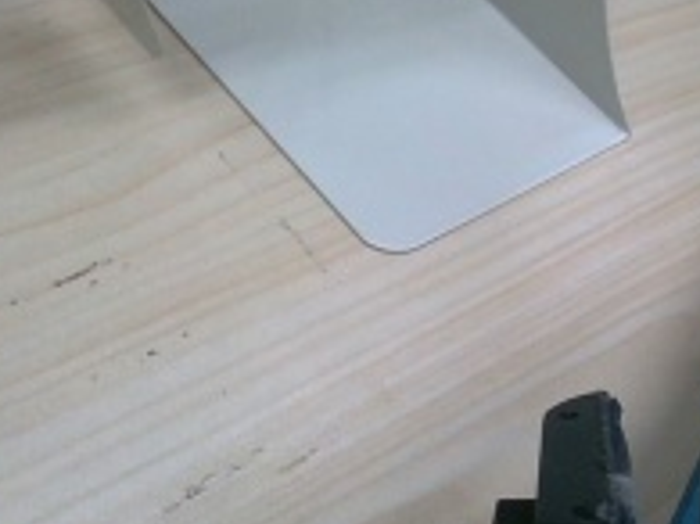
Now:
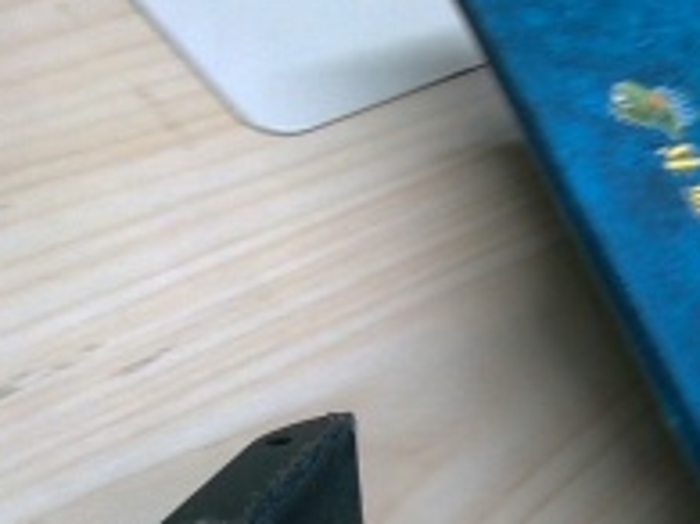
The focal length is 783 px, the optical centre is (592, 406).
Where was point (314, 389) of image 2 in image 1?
[432, 480]
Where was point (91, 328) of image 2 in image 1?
[258, 434]
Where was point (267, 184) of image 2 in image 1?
[388, 299]
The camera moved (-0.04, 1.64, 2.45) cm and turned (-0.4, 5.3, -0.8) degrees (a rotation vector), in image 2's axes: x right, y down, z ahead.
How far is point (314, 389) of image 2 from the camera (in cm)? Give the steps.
Match in image 1: (432, 480)
Lens distortion: small
Without the rotation = (432, 480) rotated by (0.4, -5.3, 0.8) degrees = (354, 473)
Parallax in y = 473 - 389 = 84 px
Pixels from centre = 473 - 406 = 67 px
Depth = (focal length × move down - pixels from centre × move ahead) / parallax = (783 × 1.64 - 67 × 2.45) / 84 = (1284.12 - 164.15) / 84 = 1119.97 / 84 = 13.3 cm
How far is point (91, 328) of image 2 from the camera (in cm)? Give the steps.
Match in image 1: (258, 434)
Lens distortion: small
Without the rotation = (258, 434) rotated by (0.4, -5.3, 0.8) degrees = (168, 424)
Parallax in y = 424 - 328 = 96 px
Pixels from centre = 424 - 406 = 18 px
Depth = (focal length × move down - pixels from centre × move ahead) / parallax = (783 × 1.64 - 18 × 2.45) / 96 = (1284.12 - 44.1) / 96 = 1240.02 / 96 = 12.9 cm
